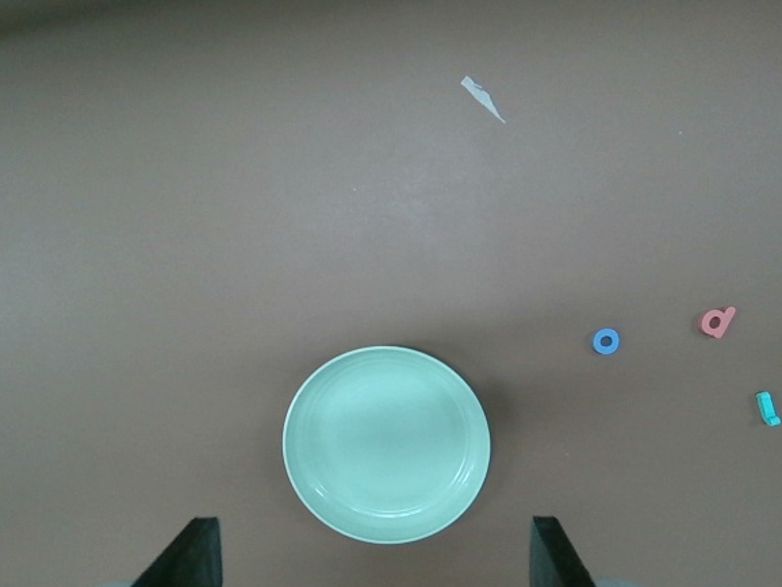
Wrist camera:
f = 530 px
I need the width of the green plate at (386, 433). Approx. 19.6 centimeters
